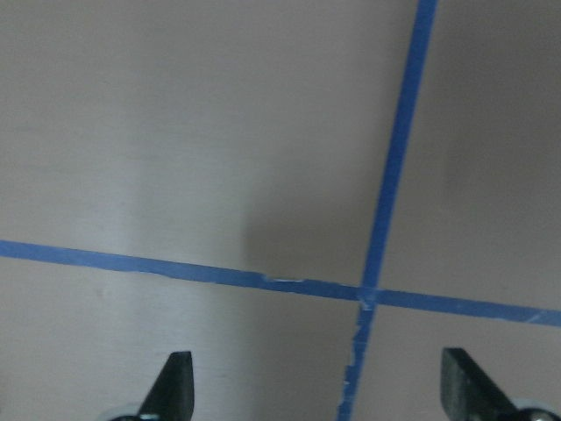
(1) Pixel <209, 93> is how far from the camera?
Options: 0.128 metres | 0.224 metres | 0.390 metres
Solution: 0.224 metres
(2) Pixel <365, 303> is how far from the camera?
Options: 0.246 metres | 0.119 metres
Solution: 0.246 metres
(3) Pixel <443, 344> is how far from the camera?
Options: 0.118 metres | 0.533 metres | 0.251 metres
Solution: 0.251 metres
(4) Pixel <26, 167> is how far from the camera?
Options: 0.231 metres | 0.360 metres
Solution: 0.231 metres
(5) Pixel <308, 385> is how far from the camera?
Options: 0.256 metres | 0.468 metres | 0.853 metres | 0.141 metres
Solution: 0.256 metres
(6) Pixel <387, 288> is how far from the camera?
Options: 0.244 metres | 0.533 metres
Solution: 0.244 metres
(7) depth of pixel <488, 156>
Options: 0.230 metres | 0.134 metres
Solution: 0.230 metres
